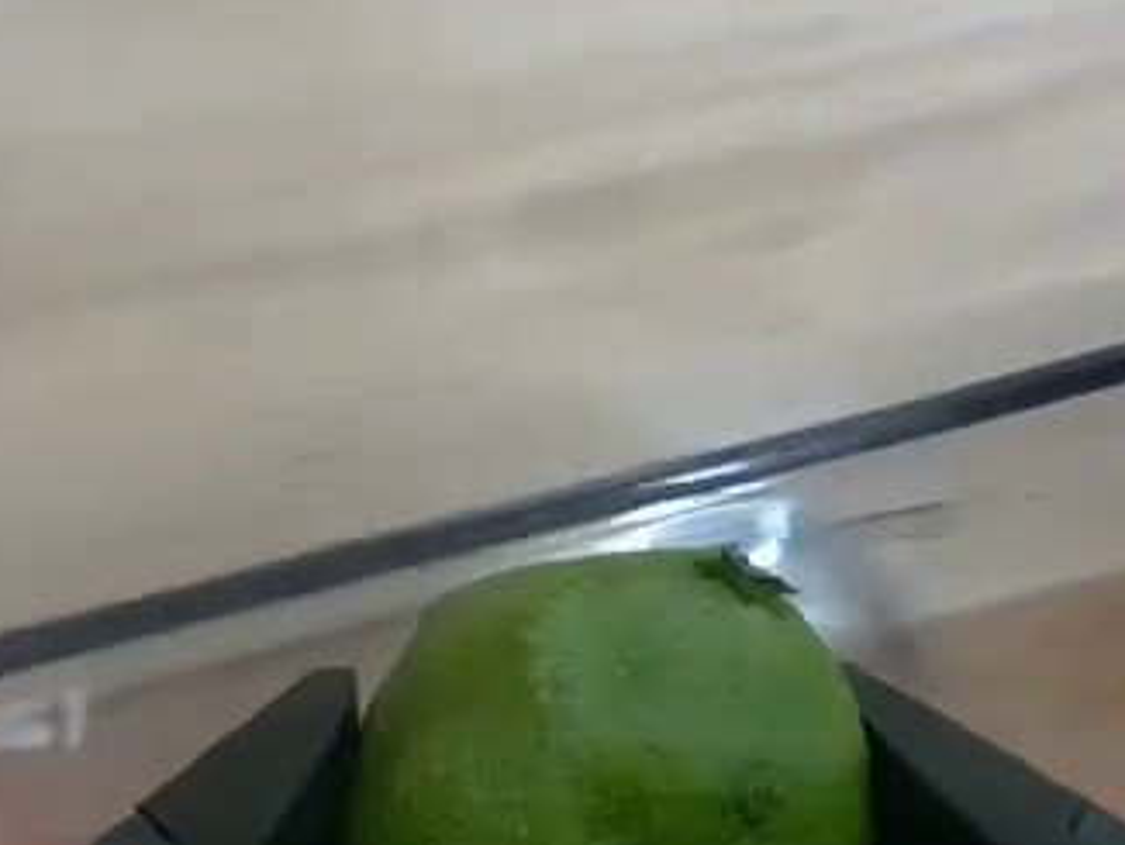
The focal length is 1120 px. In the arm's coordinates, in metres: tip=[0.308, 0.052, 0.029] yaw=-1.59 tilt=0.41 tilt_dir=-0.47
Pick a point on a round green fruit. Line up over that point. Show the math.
Round green fruit: at (602, 843)
Going straight down, the gripper lands at: (583, 730)
Gap right in the image ≈ -0.008 m
Gap up in the image ≈ -0.003 m
Image right, in the arm's axes = (cos(yaw), sin(yaw)) = (cos(-1.59), sin(-1.59)) = (-0.019, -1.000)
Image up, in the arm's axes = (-sin(yaw), cos(yaw)) = (1.000, -0.019)
Move = gap right · image right + gap up · image up = -0.008 · (-0.019, -1.000) + (-0.003) · (1.000, -0.019) = (-0.003, 0.008) m
Target = tip + move = (0.308, 0.052) + (-0.003, 0.008) = (0.305, 0.060) m
Length of the move = √((-0.003)² + 0.008²) = 0.009 m
Lined up already (within 0.02 m)? 0.009 < 0.02, so yes
